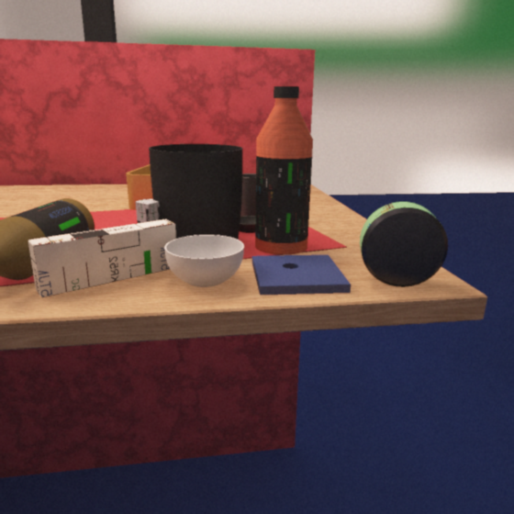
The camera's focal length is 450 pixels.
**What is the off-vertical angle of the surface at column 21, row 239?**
approximately 32°

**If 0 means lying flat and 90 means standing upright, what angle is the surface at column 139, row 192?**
approximately 90°

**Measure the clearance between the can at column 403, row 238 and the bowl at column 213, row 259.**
approximately 122mm

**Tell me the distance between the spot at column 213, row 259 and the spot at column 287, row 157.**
approximately 167mm

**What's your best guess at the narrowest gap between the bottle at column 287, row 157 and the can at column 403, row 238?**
approximately 91mm

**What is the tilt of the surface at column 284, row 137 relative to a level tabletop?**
approximately 63°

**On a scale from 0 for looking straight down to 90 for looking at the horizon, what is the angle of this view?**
approximately 71°

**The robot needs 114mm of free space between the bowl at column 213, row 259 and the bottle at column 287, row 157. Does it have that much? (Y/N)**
N

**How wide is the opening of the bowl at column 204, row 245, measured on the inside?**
approximately 79mm

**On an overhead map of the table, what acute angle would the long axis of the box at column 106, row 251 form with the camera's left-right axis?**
approximately 37°

